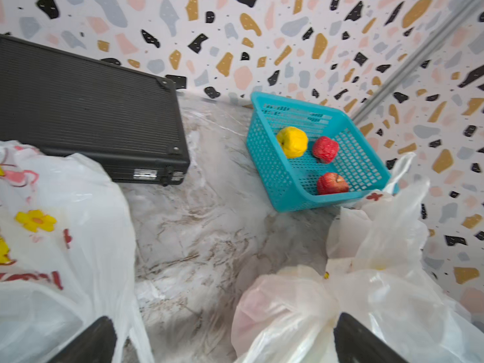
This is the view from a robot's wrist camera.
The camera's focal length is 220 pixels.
Going by the image alone, is the black case at pixel <22, 90> on the right or the left of the teal basket at pixel <291, 177>? Answer: Left
If the teal basket at pixel <291, 177> were slid to the black case at pixel <22, 90>, which way would it move in the image, down or up? Answer: Up
Looking at this image, if the gripper moves 18 centimeters forward, will the fingertips stop short of the teal basket at pixel <291, 177>? True or false? Answer: True
If the gripper moves 50 centimeters forward, will its fingertips undershoot the black case at pixel <22, 90>? True or false? Answer: False
